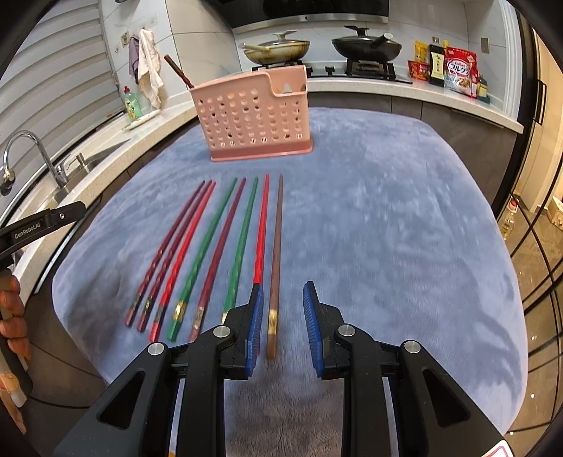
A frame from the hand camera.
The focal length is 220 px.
Of pixel [409, 74] and the pink holder seen at [255, 113], the lower depth value goes to the pink holder seen at [255, 113].
Of pixel [267, 160] and pixel [336, 253], the lower depth value goes to pixel [336, 253].
Of pixel [181, 75] and pixel [149, 369], the lower depth value goes to pixel [149, 369].
The distance from the camera to pixel [443, 284] is 16.0 cm.
The estimated depth of pixel [250, 258] from the camera is 21.3 cm.
The vector from pixel [409, 74] to the pink holder seen at [255, 113] has a length of 107.4 cm.
